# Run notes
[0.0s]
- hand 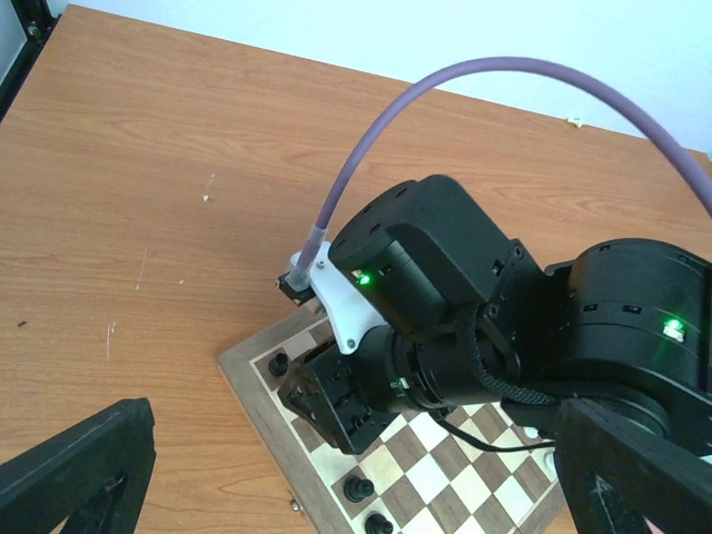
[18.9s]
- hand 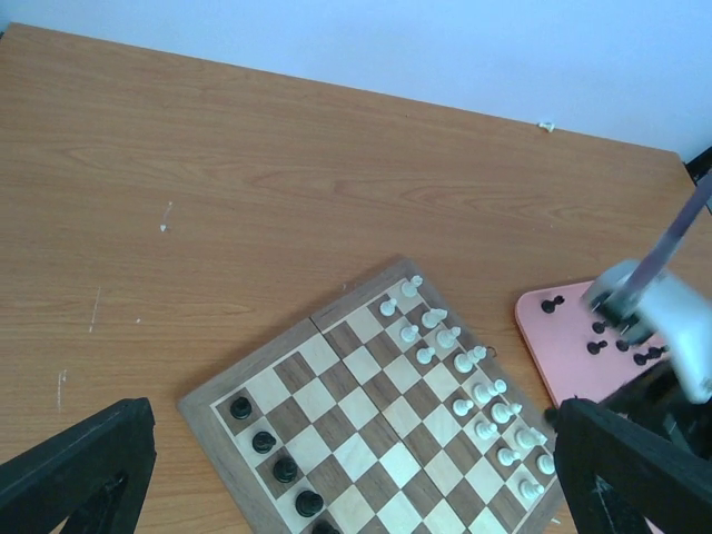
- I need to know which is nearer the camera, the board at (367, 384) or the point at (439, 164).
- Of the point at (439, 164) and the board at (367, 384), the one nearer the lens is the board at (367, 384).
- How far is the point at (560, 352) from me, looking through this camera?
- The distance between the lens and the point at (560, 352) is 20.7 in.
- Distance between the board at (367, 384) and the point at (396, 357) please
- The point at (396, 357) lies at a distance from the board at (367, 384) of about 1.7 in.
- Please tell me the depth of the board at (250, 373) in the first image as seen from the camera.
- The camera sees the board at (250, 373) in the first image at a depth of 15.1 in.
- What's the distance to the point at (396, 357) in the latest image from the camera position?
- By my estimate, the point at (396, 357) in the latest image is 17.3 in from the camera.
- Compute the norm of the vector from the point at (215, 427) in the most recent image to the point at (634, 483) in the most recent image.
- A string stretched from the point at (215, 427) in the most recent image to the point at (634, 483) in the most recent image would measure 13.7 in.
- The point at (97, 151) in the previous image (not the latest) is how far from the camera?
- The camera is separated from the point at (97, 151) in the previous image (not the latest) by 18.8 in.
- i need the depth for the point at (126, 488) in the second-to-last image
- The distance from the camera to the point at (126, 488) in the second-to-last image is 3.3 in.
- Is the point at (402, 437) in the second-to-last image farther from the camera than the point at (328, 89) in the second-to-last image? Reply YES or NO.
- NO
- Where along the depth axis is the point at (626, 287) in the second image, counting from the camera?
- The point at (626, 287) in the second image sits 9.0 in from the camera.
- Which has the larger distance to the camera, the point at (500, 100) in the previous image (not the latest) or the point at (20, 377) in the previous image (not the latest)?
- Of the point at (500, 100) in the previous image (not the latest) and the point at (20, 377) in the previous image (not the latest), the more remote from the camera is the point at (500, 100) in the previous image (not the latest).
